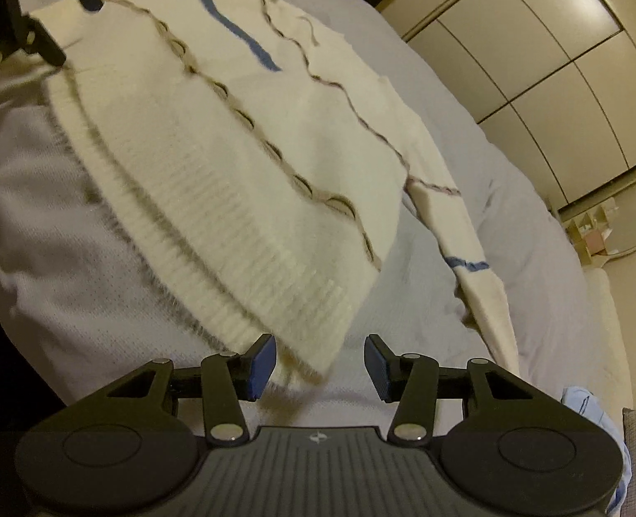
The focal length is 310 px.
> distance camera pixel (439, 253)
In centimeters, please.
37.5
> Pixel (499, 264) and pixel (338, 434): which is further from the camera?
pixel (499, 264)
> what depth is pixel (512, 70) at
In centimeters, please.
149.0
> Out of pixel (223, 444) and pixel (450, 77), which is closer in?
pixel (223, 444)
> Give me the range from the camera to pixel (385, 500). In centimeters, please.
3.7
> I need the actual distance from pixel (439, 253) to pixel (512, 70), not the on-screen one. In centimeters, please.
205.9
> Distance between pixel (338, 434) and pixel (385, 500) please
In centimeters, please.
1.9
